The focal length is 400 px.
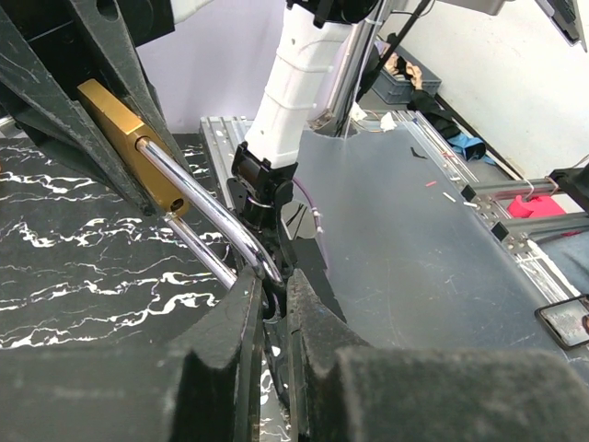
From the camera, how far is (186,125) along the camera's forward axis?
0.81 metres

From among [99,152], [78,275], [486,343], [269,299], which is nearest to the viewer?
[269,299]

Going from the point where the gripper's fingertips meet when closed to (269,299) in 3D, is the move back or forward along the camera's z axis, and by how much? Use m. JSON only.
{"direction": "back", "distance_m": 0.021}

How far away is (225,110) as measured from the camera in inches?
32.58

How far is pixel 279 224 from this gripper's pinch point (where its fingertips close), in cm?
47.6

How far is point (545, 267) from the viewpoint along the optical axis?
0.76 meters

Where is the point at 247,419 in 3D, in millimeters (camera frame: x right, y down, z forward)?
(-10, 44, 86)

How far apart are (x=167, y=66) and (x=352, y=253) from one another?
46.8 cm

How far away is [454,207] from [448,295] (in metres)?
0.23

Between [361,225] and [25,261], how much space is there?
1.713 ft

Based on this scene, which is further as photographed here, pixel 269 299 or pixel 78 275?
pixel 78 275

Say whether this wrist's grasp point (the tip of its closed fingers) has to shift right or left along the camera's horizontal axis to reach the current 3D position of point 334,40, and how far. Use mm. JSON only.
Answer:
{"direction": "right", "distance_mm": 52}

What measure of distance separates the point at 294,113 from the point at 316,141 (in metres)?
0.38

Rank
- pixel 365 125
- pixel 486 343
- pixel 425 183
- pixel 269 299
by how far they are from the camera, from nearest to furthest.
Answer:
pixel 269 299 < pixel 486 343 < pixel 425 183 < pixel 365 125

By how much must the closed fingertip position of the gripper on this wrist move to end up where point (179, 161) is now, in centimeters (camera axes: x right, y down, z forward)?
(-4.5, -4.6, 3.2)

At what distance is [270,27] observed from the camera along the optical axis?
0.73 meters

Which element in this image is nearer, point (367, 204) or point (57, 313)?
point (57, 313)

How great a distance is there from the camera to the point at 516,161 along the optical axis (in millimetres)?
2424

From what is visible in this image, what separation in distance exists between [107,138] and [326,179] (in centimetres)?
63.6

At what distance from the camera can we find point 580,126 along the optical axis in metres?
2.08

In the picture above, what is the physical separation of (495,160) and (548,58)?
61.1 cm

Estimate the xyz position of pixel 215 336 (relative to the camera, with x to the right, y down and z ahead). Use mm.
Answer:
(-16, 24, 81)

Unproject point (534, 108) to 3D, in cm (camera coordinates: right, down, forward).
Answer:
(136.0, -64.0, 229.0)

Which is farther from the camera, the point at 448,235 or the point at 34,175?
the point at 448,235

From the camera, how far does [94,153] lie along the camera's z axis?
16.3cm

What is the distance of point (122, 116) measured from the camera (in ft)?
0.51

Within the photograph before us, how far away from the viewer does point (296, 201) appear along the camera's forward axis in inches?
28.06
